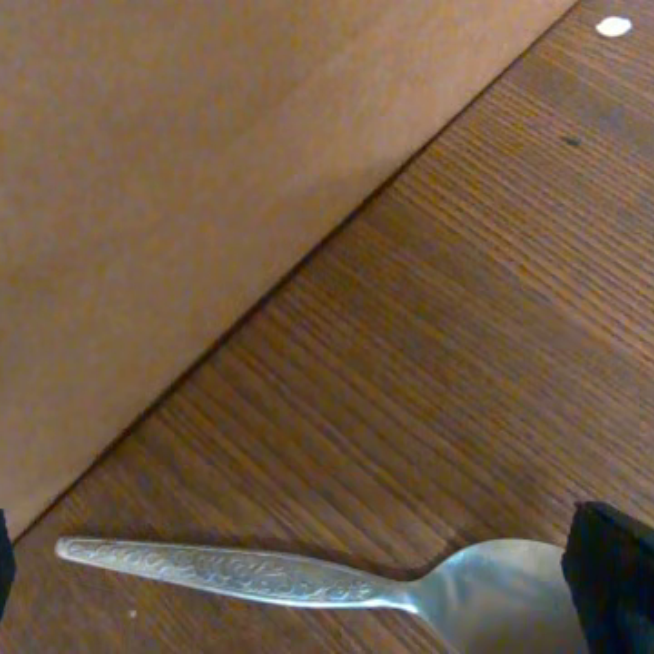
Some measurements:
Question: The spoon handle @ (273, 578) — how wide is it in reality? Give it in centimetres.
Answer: approx. 1 centimetre

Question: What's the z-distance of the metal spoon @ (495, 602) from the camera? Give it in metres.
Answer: approx. 0.14 metres

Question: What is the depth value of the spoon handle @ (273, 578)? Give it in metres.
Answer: approx. 0.14 metres

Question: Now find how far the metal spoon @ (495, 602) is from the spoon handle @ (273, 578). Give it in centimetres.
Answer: approx. 5 centimetres

